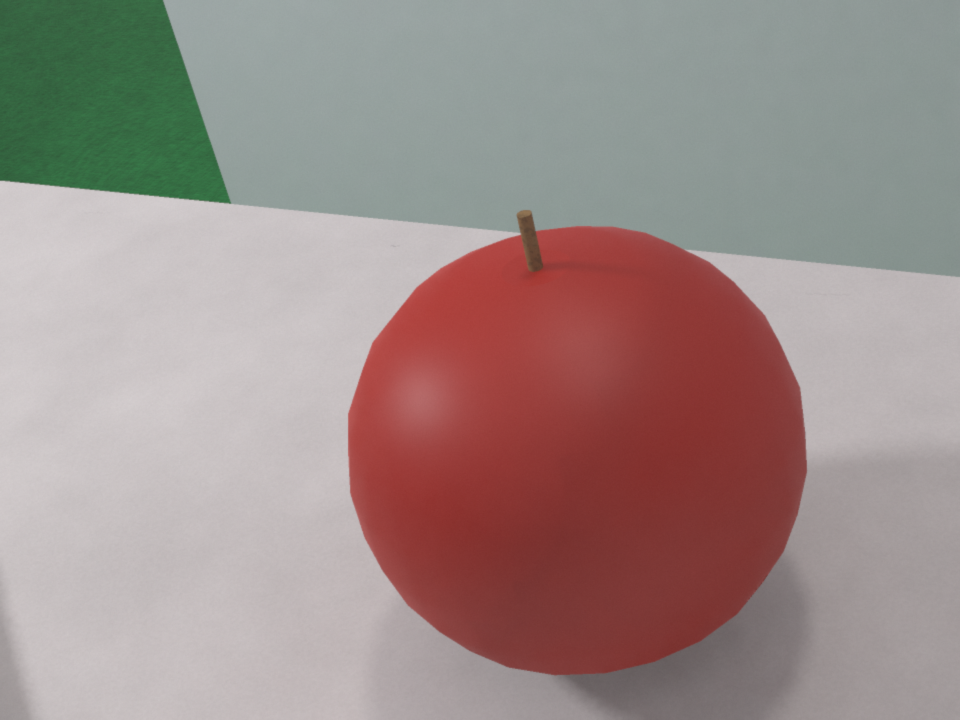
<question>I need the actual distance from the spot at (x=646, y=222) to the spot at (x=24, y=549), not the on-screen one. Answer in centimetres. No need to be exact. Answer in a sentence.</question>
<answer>The 3D distance between the spot at (x=646, y=222) and the spot at (x=24, y=549) comes to 53 centimeters.</answer>
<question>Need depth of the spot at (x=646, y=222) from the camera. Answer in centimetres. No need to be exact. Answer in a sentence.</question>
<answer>The camera sees the spot at (x=646, y=222) at a depth of 82 centimeters.</answer>
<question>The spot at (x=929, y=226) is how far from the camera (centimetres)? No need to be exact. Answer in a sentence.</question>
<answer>The distance between the lens and the spot at (x=929, y=226) is 73 centimeters.</answer>
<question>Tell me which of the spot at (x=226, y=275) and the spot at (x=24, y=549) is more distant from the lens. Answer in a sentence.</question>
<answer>Between the spot at (x=226, y=275) and the spot at (x=24, y=549), the object deeper in the scene is the spot at (x=226, y=275).</answer>
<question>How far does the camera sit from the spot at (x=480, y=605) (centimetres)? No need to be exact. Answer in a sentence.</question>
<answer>Looking through the camera, the spot at (x=480, y=605) is about 24 centimeters away.</answer>
